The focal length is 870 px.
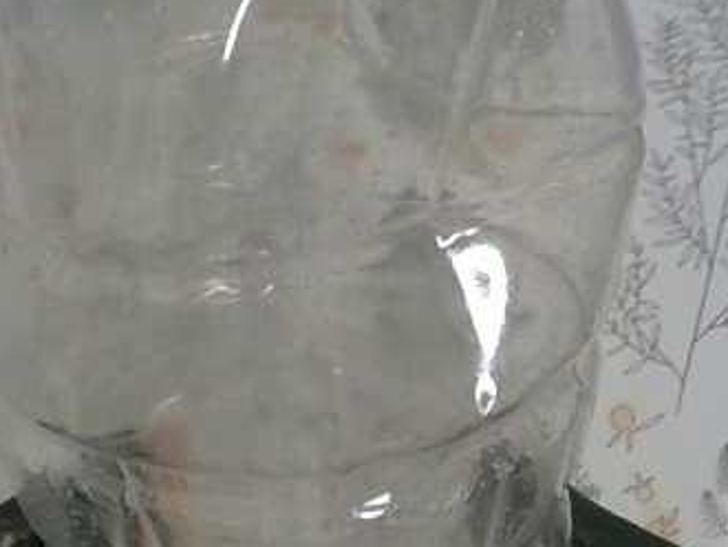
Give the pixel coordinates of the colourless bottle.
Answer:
[270, 301]

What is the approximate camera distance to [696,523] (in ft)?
1.009

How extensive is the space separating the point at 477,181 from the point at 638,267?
2.59 inches

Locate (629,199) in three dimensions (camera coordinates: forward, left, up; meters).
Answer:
(0.317, -0.094, 0.026)

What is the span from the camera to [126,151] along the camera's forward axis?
0.289 meters

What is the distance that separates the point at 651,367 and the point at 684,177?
0.068 m

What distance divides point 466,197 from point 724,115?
0.307ft

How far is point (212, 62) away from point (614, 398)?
18.5cm

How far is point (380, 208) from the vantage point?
0.967 ft

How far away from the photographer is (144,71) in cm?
30.0

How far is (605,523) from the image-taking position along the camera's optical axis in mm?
104

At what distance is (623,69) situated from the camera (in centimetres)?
31.9

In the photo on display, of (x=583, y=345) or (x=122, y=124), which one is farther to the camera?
(x=583, y=345)

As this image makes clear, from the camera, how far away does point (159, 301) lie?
0.828 feet

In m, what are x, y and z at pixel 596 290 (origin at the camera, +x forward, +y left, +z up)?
(0.317, -0.083, -0.006)

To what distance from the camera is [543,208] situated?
1.039ft
